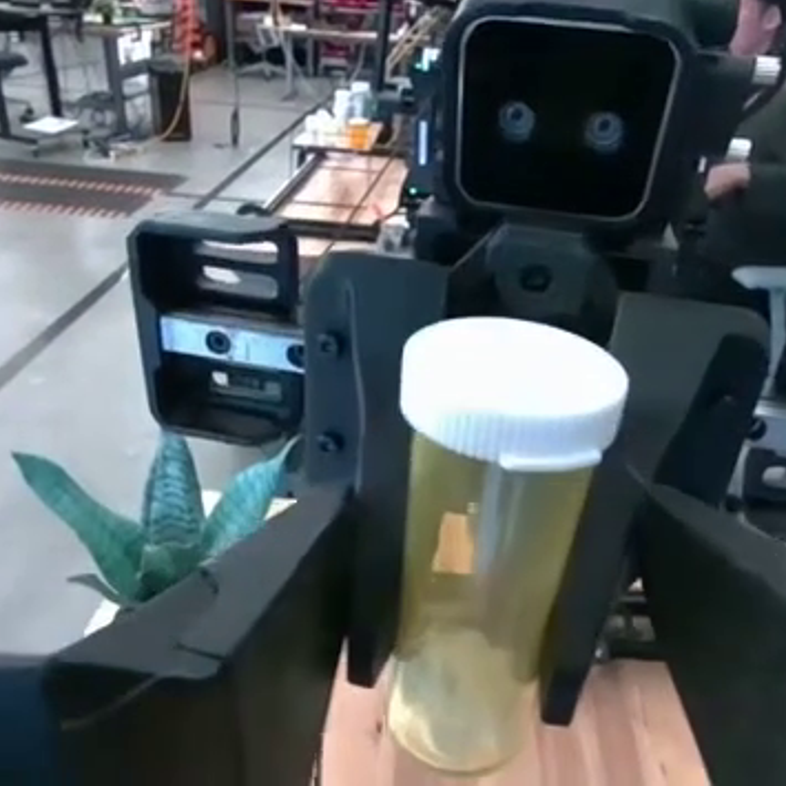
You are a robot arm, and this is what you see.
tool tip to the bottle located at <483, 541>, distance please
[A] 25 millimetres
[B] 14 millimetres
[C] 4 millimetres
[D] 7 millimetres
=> [A]
